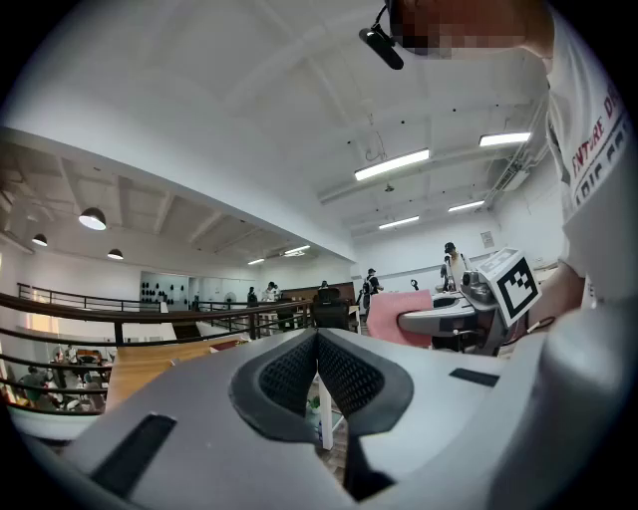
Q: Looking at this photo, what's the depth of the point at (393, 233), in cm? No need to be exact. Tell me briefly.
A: In camera coordinates, the point at (393, 233) has a depth of 504 centimeters.
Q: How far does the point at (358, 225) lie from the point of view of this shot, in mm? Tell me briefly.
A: In this image, the depth of the point at (358, 225) is roughly 4767 millimeters.
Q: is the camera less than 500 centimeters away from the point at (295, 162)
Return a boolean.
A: True
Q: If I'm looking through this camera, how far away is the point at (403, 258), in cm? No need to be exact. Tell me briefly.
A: The estimated depth of the point at (403, 258) from the camera is 479 centimeters.
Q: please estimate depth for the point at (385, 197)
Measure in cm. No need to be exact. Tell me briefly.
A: The camera is separated from the point at (385, 197) by 369 centimeters.
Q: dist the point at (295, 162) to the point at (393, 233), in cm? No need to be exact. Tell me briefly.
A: Between the point at (295, 162) and the point at (393, 233), the distance is 412 centimeters.
